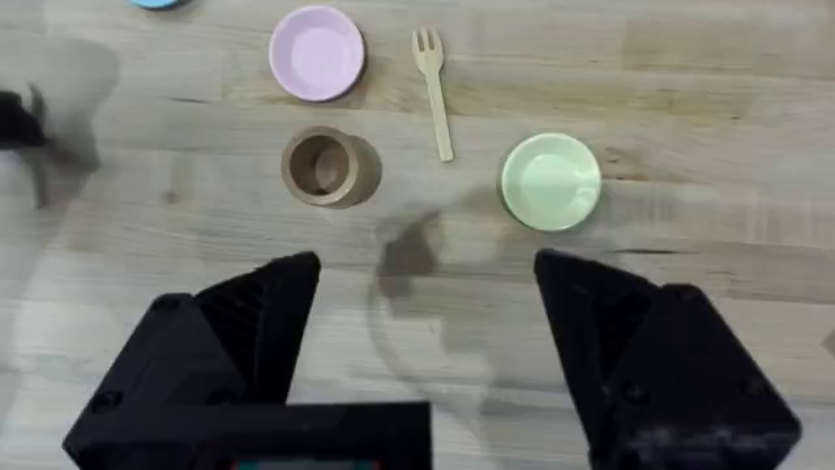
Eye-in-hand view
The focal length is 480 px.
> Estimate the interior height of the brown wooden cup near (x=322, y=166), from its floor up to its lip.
2.2 inches
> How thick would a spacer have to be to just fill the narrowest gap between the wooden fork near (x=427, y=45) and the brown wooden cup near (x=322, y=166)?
1.9 inches
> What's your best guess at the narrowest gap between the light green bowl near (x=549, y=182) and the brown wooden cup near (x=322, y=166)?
3.9 inches
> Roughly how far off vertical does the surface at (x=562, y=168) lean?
87 deg
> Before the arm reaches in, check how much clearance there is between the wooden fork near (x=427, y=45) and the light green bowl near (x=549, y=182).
1.6 inches
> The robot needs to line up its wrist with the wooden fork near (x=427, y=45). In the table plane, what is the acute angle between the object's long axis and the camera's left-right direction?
81 deg
